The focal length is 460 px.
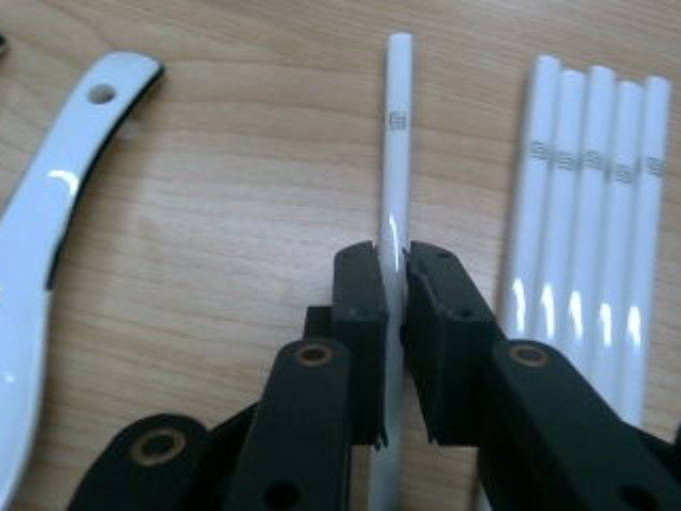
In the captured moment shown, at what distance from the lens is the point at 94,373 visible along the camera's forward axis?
0.107 meters

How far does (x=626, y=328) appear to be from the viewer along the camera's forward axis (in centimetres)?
11.1

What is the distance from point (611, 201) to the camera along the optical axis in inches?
4.67

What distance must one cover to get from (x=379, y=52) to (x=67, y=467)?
133 mm

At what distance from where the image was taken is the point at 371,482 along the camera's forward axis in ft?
0.293

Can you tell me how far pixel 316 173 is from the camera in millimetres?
124

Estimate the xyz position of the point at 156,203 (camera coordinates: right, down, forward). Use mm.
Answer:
(-47, -13, 120)

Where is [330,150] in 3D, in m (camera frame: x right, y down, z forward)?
(-0.003, -0.029, 0.127)

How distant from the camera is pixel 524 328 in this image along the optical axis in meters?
0.110

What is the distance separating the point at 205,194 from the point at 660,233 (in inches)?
4.83

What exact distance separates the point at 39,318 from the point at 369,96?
0.324 feet

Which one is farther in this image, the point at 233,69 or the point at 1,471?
the point at 233,69

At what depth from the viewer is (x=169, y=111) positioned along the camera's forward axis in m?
0.128

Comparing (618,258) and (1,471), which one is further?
(618,258)

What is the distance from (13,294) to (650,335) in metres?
0.149

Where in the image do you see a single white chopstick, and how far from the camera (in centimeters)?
(396,160), 12.2 centimeters

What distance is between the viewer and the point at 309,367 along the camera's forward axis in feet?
0.219

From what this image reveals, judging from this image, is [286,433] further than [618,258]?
No
